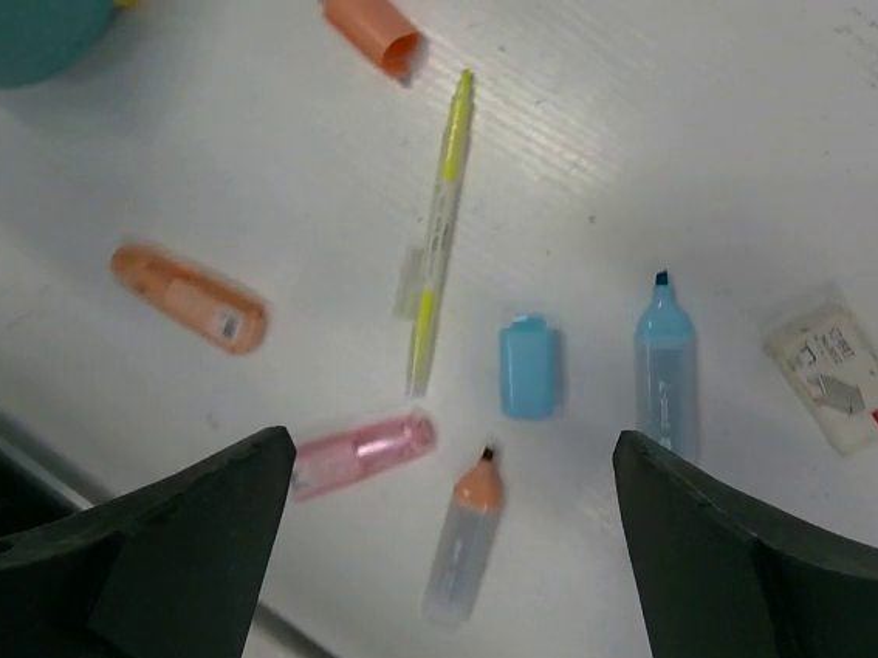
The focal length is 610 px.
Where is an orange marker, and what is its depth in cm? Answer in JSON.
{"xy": [203, 301], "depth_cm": 29.4}
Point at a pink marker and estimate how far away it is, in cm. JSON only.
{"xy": [330, 463], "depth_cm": 30.2}
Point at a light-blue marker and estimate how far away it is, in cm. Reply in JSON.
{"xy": [665, 332], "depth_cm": 25.1}
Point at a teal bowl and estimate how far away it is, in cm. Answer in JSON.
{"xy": [20, 42], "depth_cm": 23.9}
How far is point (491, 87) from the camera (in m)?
0.251
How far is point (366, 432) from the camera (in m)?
0.300
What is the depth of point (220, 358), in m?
0.315
